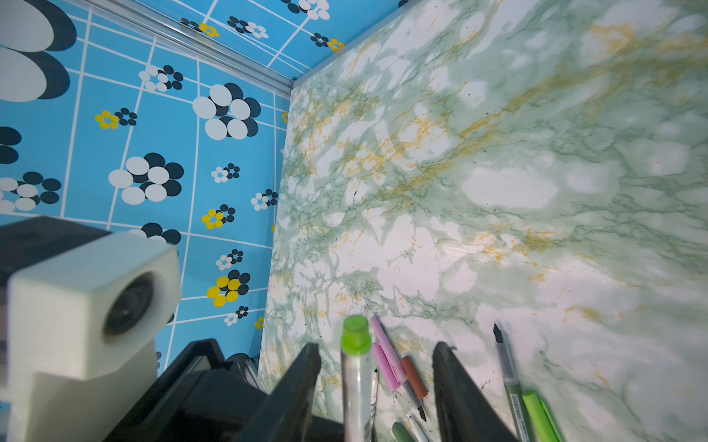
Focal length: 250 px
The photo places the spot at (114,329) at a depth of 70 mm.
The spot at (173,81) and the barrel at (356,382) sit about 716 mm from each other.
The distance from the camera to the spot at (503,236) is 234 mm.
Along the camera's viewing axis, the barrel at (356,382) is 83 mm out.
The depth at the spot at (603,72) is 192 mm.
The z-distance from the camera to the spot at (487,213) is 247 mm.
